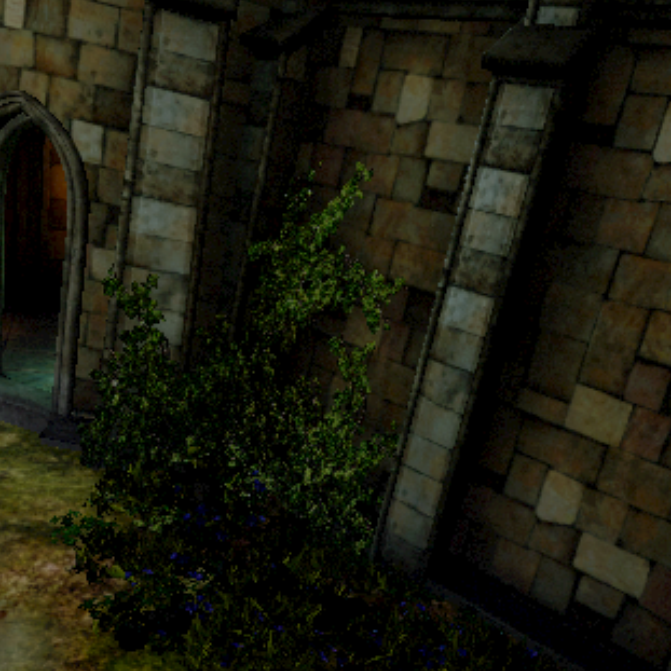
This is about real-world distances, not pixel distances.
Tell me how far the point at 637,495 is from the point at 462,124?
13.9 ft

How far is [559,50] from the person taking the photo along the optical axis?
6138 millimetres

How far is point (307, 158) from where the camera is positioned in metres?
9.11

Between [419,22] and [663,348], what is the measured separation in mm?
4533

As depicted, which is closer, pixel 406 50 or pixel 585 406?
pixel 585 406

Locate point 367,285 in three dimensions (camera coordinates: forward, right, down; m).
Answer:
(8.17, 0.42, -0.53)

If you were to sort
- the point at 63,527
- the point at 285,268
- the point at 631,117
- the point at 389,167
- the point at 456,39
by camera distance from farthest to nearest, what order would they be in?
the point at 285,268 > the point at 389,167 > the point at 456,39 > the point at 63,527 > the point at 631,117

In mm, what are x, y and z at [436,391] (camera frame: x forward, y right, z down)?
(6908, 1051, 587)

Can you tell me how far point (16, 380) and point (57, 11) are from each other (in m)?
5.26

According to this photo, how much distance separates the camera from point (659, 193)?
6.05 metres

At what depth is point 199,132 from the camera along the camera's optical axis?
28.0 feet

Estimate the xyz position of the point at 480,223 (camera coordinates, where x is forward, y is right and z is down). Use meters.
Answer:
(6.69, 1.42, -1.04)

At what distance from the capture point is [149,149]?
8.53 m

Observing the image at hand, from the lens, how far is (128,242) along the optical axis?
28.2 ft

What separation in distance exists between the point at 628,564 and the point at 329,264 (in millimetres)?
4820

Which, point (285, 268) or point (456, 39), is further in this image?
point (285, 268)

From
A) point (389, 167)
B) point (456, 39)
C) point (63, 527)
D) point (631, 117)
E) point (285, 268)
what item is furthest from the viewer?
point (285, 268)

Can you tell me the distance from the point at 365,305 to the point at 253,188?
211 cm

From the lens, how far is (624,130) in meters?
6.33

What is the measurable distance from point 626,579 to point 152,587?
430cm

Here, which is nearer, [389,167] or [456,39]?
[456,39]

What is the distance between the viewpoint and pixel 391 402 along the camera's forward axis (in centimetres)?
793

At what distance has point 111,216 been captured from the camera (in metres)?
9.23
